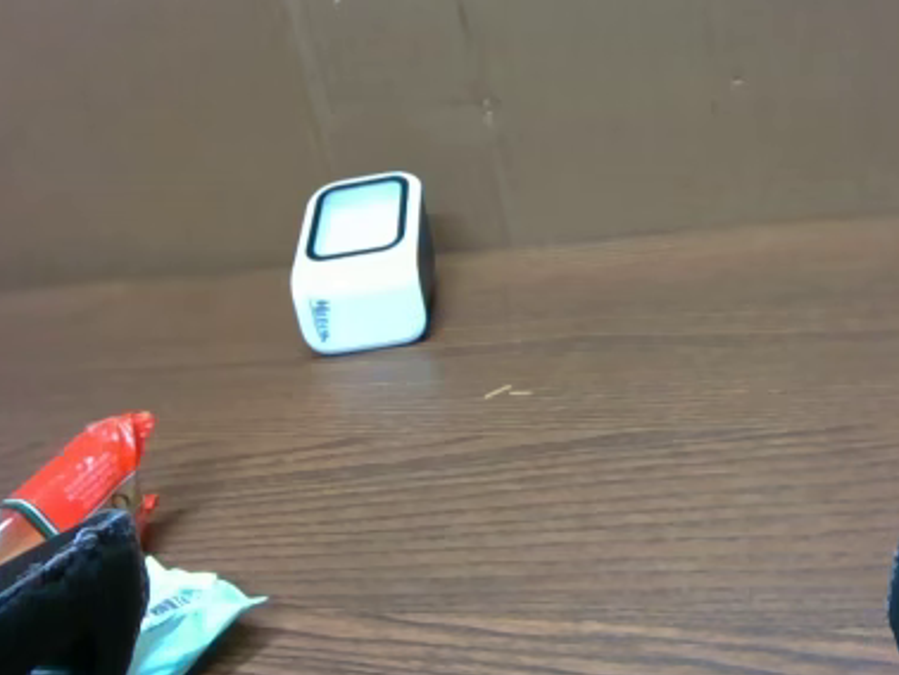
**How far away is the white barcode scanner from the hand's fingertips, in cm?**
44.2 cm.

